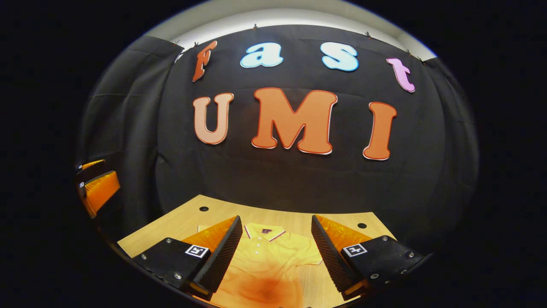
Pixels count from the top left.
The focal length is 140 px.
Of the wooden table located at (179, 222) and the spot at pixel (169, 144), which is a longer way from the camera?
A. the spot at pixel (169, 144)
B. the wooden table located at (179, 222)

A

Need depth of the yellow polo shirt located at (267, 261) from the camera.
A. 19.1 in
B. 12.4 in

B

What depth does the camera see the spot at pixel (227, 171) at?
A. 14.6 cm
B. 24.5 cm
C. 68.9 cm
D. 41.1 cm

C

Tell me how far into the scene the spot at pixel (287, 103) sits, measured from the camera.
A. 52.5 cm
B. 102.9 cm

A

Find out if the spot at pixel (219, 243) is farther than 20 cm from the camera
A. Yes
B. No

B

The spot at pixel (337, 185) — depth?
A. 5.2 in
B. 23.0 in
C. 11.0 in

B

